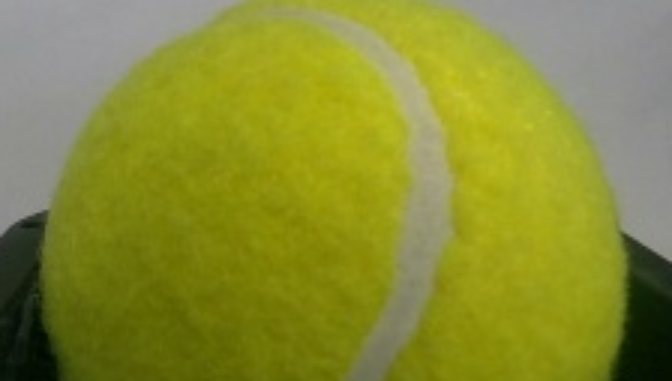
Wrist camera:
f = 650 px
- measured depth of the spot at (x=16, y=190): 0.201 m.
- distance the spot at (x=175, y=73) to the spot at (x=13, y=70): 0.203 m.
- the spot at (x=640, y=220) depth value: 0.291 m.
- dist the spot at (x=631, y=46) to the spot at (x=91, y=16): 0.257 m.
- the spot at (x=448, y=226) camera range: 0.044 m.
- camera depth of the spot at (x=631, y=46): 0.347 m.
